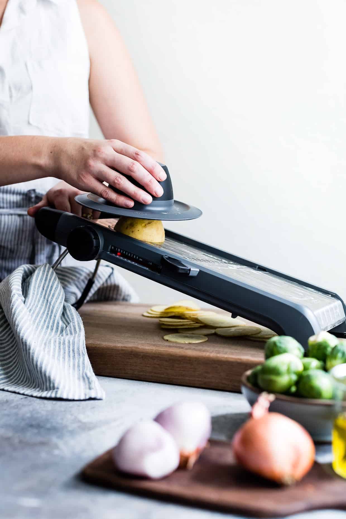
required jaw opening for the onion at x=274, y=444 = 7.2 centimeters
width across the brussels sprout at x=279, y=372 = 3.6 centimeters
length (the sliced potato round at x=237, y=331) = 6.1 centimeters
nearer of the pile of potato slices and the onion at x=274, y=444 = the onion
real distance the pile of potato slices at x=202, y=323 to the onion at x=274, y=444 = 41.7 centimeters
